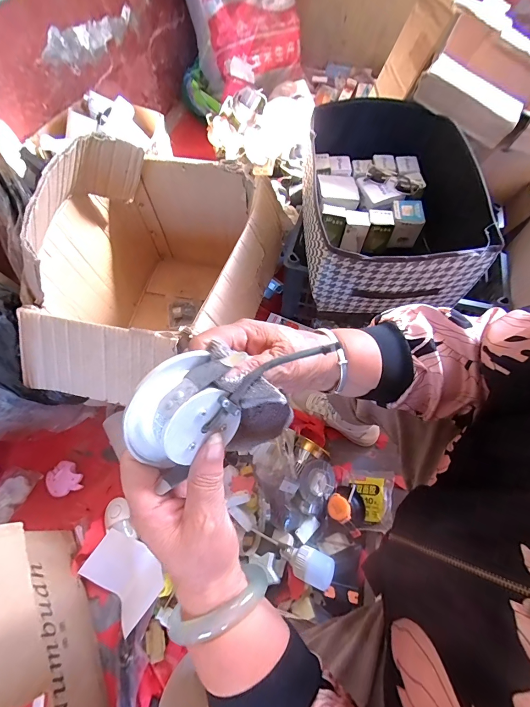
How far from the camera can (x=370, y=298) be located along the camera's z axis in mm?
615

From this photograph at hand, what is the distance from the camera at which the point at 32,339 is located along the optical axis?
581 millimetres

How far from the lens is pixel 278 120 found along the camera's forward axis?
1.195 meters

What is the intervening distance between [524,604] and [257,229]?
2.233ft

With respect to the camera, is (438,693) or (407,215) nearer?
(438,693)

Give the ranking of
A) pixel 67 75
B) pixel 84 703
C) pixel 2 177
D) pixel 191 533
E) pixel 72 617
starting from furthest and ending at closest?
pixel 67 75
pixel 2 177
pixel 72 617
pixel 84 703
pixel 191 533

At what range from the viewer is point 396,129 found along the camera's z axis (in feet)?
2.537

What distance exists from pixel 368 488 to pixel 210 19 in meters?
1.868

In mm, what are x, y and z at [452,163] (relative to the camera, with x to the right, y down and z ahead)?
(491, -497, 852)

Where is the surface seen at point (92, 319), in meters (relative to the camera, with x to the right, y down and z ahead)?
(-0.443, -0.086, 0.836)

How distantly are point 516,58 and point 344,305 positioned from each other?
3.321 feet

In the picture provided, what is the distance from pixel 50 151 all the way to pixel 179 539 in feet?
3.890

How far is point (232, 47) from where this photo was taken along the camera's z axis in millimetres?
1349

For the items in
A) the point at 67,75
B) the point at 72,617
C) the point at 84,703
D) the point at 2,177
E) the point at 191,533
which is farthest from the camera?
the point at 67,75

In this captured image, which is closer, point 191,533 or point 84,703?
point 191,533

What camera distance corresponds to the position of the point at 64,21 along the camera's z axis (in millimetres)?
1020

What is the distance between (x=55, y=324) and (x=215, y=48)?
1.542 m

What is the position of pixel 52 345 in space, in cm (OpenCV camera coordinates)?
(-38.4, -1.4, 58.8)

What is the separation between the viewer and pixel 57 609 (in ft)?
1.822

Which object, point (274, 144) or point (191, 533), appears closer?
point (191, 533)

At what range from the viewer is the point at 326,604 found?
0.655 metres

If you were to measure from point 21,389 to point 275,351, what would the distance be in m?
0.553

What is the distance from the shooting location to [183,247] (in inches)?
40.47
